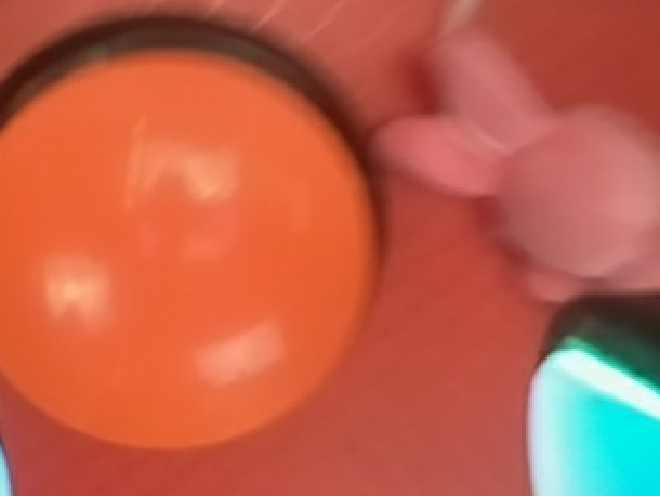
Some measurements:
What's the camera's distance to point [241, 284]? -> 12.5 centimeters.
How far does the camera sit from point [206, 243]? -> 12.1 centimeters.
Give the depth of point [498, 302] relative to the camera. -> 17.7 centimeters.
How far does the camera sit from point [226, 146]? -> 11.8 centimeters.
